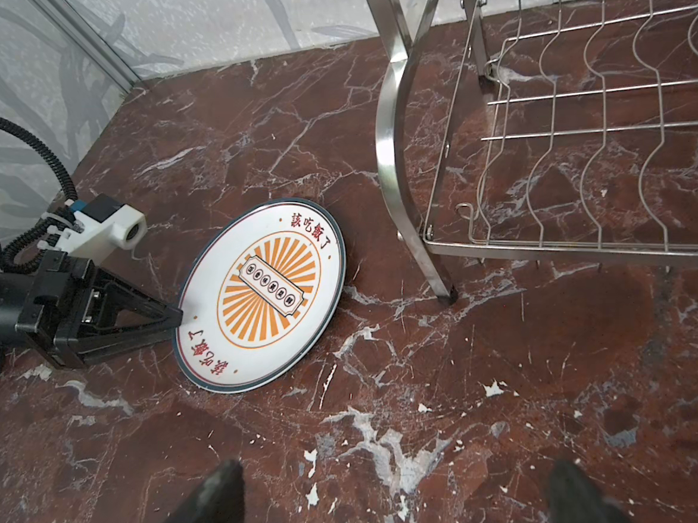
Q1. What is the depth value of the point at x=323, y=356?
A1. Somewhere near 33.5 centimetres.

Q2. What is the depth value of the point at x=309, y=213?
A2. Somewhere near 40.0 centimetres.

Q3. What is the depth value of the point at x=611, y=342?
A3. Somewhere near 24.4 centimetres.

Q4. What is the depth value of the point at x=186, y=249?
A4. Somewhere near 47.9 centimetres.

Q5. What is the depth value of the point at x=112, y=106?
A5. Somewhere near 82.0 centimetres.

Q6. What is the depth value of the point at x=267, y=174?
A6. Somewhere near 48.1 centimetres.

